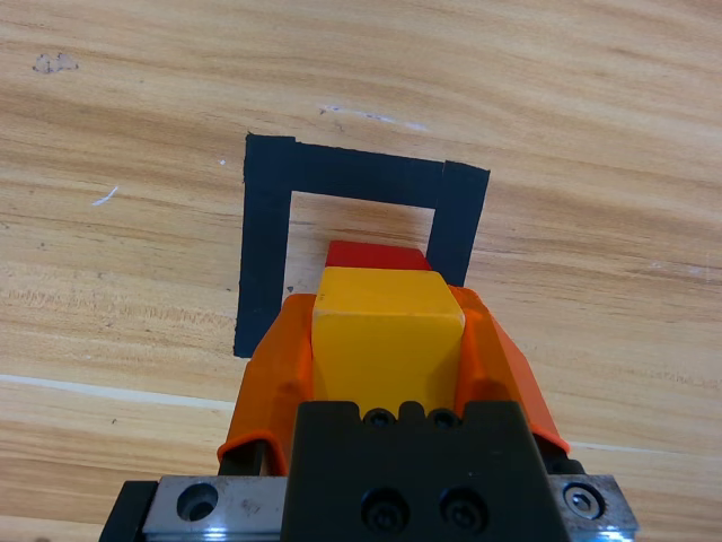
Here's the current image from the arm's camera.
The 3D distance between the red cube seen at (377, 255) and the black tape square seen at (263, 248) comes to 52 mm.
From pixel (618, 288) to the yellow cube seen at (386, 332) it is 147 mm.
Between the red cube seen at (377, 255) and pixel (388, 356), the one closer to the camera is pixel (388, 356).
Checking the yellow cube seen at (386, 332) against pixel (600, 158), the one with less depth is the yellow cube seen at (386, 332).
